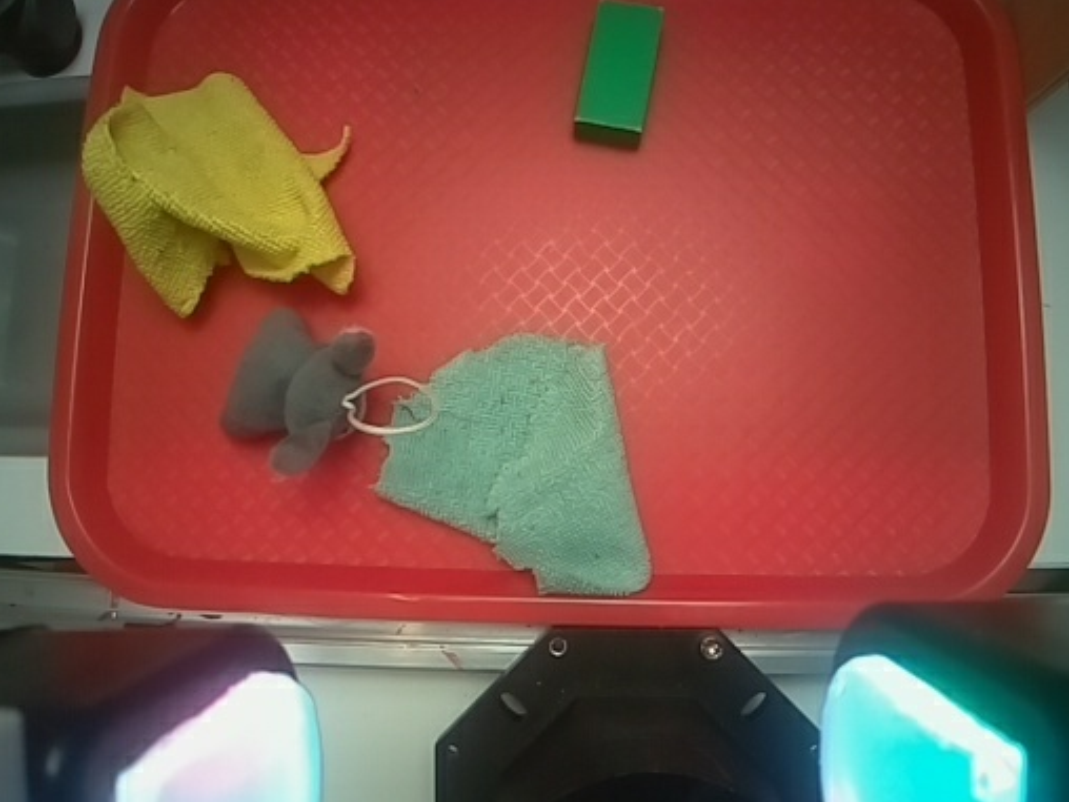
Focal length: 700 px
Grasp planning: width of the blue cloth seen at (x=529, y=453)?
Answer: Approx. 96 mm.
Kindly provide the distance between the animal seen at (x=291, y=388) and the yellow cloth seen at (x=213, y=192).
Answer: Approx. 86 mm.
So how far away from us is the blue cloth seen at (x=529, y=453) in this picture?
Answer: Approx. 281 mm.
